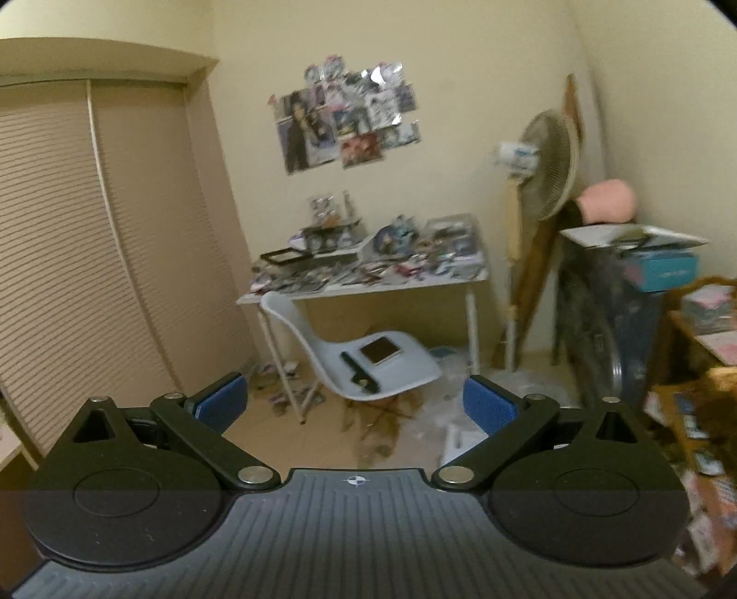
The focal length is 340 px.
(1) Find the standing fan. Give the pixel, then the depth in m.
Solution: x=551, y=166, 1.01 m
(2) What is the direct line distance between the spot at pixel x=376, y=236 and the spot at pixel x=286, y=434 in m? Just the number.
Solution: 0.97
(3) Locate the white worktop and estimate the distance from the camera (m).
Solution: x=369, y=288, 1.15 m
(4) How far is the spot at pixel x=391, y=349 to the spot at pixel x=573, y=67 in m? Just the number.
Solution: 1.47
